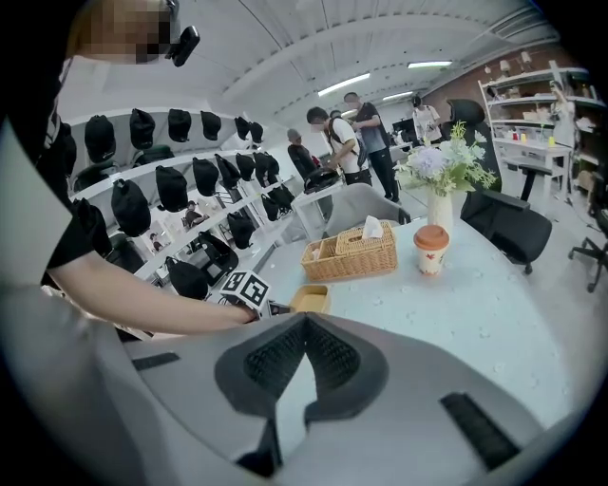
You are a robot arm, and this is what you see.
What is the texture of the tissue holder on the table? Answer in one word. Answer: Woven
Need to know the nearer one: pixel (301, 153) or pixel (299, 127). Answer in a sentence. Answer: Pixel (301, 153) is closer to the camera.
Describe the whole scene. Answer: A gripper points over a pale table that holds a wicker basket with tissues, a small open box, a lidded cup and a vase of flowers. An arm reaches in from the left, beside shelves lined with black bags. Several people stand in the background of a bright room with office chairs and more shelving.
Am I right that pixel (365, 295) is closer to the camera than the container at (311, 301), or not? Answer yes or no. Answer: yes
Would you say pixel (303, 245) lies more than 0.9 metres from where the camera is? Answer yes or no. Answer: yes
Depth reading at pixel (339, 241) (m)? A rough figure will do. Tell me briefly. Answer: 0.5 metres.
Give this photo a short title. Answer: Gripper over a table in a busy workspace
